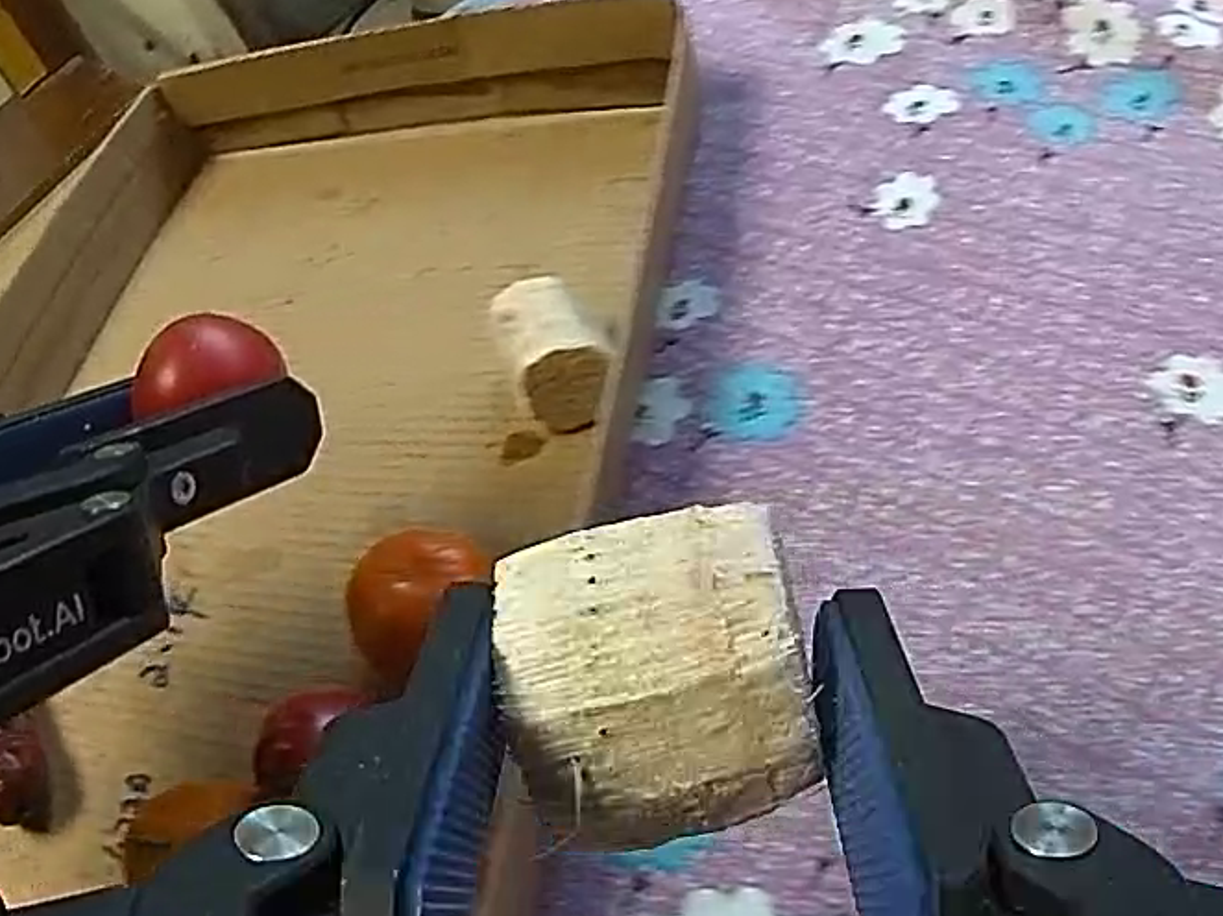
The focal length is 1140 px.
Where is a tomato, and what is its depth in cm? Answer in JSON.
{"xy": [403, 573], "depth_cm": 22.4}
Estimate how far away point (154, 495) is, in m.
0.161
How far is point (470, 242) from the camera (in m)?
0.334
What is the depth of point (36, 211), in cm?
158.8
